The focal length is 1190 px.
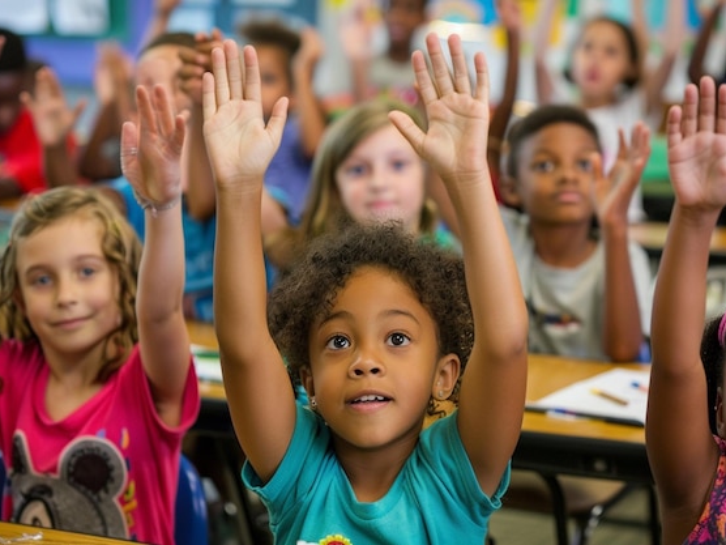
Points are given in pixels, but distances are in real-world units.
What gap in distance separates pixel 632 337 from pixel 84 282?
123cm

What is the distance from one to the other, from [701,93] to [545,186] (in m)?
1.52

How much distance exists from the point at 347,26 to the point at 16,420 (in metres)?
4.89

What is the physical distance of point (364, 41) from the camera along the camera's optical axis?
6090mm

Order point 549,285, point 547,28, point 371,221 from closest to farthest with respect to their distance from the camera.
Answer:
point 371,221 → point 549,285 → point 547,28

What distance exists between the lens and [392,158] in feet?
10.1

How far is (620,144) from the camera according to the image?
2.71 metres

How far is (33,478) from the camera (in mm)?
2001

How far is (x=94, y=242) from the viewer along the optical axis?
2.06 m

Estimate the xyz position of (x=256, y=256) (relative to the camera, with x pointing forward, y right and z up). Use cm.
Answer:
(145, -13, 2)

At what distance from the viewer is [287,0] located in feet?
26.0

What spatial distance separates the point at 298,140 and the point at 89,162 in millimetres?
1032

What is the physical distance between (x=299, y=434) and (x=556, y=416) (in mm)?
788

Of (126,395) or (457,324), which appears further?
(126,395)

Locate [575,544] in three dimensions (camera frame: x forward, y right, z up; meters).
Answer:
(2.61, 0.46, -0.59)

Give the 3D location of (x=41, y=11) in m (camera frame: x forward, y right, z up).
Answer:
(8.31, -2.25, 1.82)

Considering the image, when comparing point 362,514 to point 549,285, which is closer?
point 362,514

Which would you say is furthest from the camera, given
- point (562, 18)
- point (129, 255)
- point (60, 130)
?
point (562, 18)

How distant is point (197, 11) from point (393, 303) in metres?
6.93

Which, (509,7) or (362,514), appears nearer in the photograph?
(362,514)

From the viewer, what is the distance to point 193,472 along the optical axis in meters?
2.01

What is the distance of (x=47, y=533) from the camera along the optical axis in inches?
58.5

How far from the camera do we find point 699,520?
1.54 m
